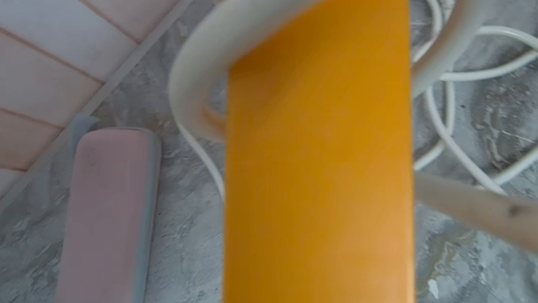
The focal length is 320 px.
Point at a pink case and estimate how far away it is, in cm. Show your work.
Pixel: (117, 158)
Edge pixels: (66, 228), (149, 239)
Apparent size = √((149 − 66)² + (239 − 228)²) = 84 px
True size ≈ 7.1 cm
Distance = focal length × true size / apparent size = 320 × 7.1 / 84 = 27.0 cm
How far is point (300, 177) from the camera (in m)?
0.058
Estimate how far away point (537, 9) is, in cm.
28.3
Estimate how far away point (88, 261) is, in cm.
27.1
